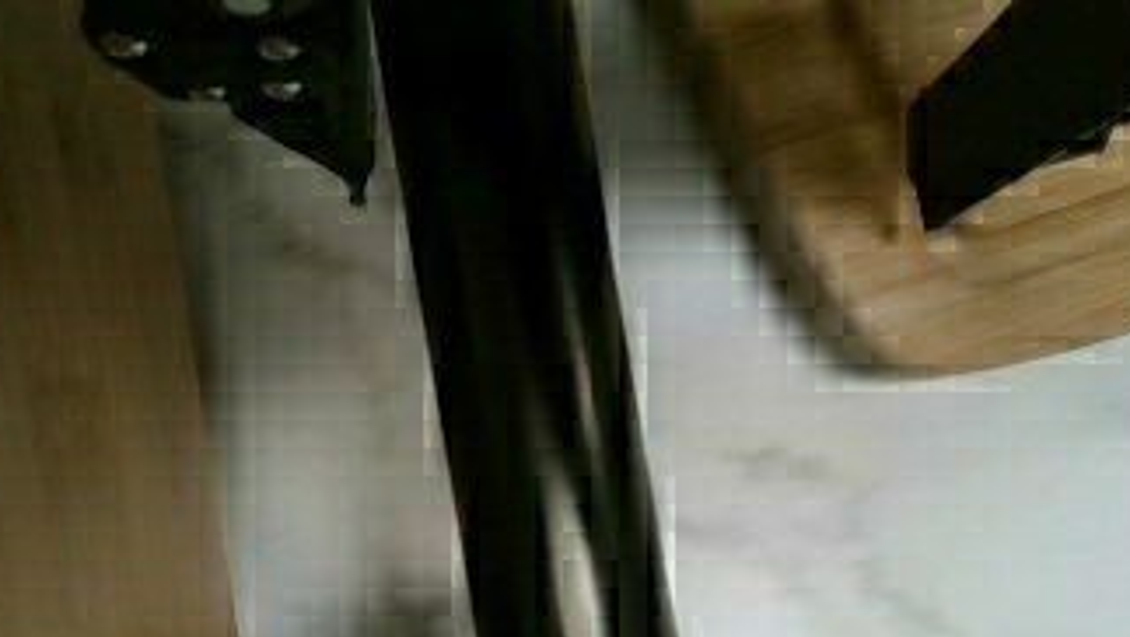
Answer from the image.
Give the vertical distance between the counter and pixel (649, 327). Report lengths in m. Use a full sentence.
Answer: Measured up from the counter, pixel (649, 327) is at 0.00 m.
